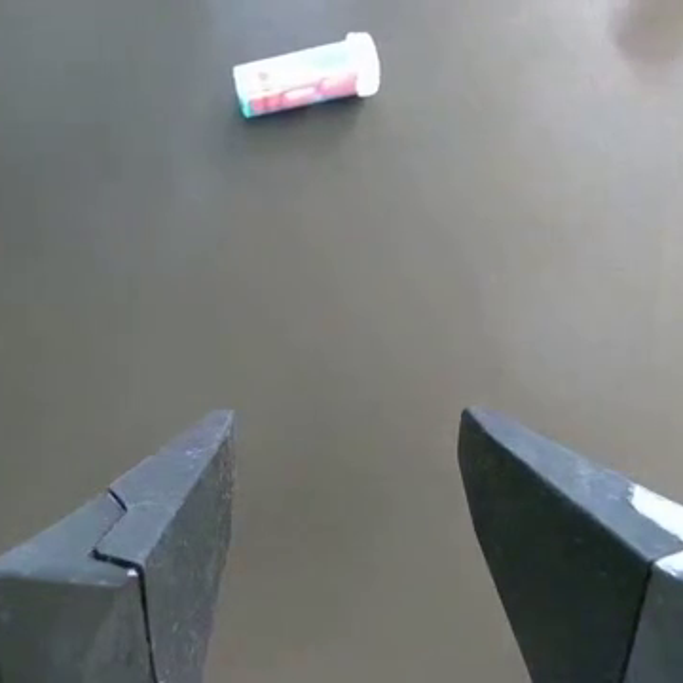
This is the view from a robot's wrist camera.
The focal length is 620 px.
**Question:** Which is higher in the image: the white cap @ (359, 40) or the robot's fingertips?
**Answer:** the white cap @ (359, 40)

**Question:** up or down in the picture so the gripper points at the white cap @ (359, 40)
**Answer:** up

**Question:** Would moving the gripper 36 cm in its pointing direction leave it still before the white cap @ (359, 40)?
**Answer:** no

